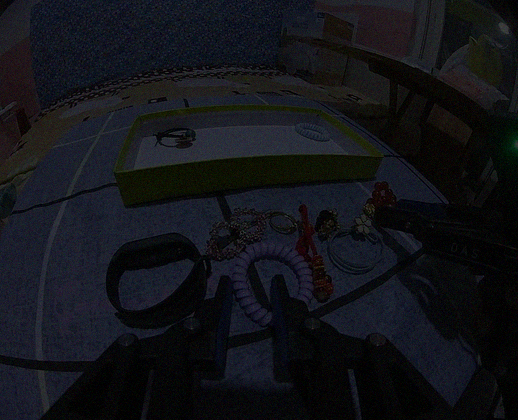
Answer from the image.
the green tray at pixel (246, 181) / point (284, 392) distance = 158 mm.
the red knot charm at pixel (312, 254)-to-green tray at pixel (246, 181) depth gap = 43 mm.
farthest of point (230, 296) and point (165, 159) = Point (165, 159).
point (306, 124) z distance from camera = 323 mm.
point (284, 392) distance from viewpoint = 79 mm.
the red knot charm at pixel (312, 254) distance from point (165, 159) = 175 mm.
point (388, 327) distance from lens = 108 mm.
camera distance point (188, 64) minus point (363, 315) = 1011 mm.
